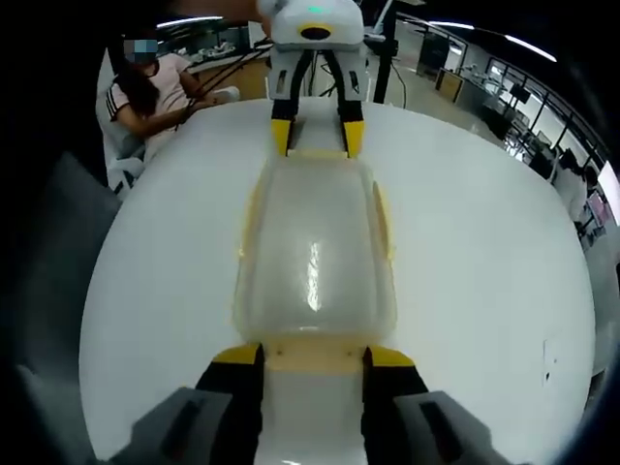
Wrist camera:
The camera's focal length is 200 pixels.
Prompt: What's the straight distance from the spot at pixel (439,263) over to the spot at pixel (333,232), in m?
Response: Looks like 0.099 m.

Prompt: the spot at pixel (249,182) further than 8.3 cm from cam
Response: Yep.

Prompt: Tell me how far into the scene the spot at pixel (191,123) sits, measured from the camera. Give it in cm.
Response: The spot at pixel (191,123) sits about 28.5 cm away.

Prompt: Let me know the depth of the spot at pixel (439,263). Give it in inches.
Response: Approximately 6.0 in.

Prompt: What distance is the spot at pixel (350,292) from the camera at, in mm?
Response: Approximately 127 mm.

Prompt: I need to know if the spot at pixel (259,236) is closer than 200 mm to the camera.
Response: Yep.

